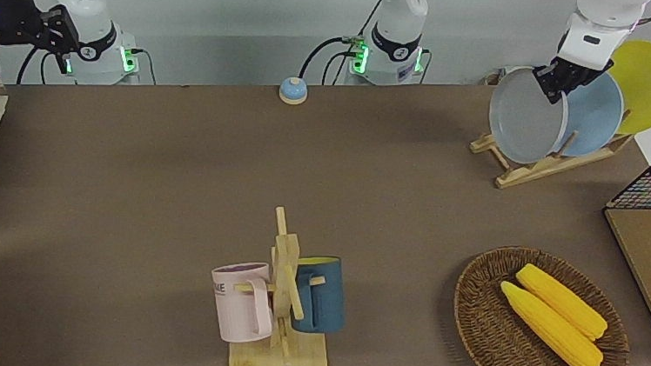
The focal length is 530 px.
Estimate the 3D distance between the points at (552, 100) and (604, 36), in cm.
20.9
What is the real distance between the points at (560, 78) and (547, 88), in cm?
2.3
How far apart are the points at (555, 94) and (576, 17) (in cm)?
19.3
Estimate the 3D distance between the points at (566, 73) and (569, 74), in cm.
0.7
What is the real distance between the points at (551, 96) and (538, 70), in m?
0.08
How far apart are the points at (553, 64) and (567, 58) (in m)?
0.11
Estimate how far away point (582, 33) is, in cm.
78.5
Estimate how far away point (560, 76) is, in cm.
90.5
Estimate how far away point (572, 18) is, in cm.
79.8
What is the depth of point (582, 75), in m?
0.90
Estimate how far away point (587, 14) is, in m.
0.77
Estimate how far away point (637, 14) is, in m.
0.75
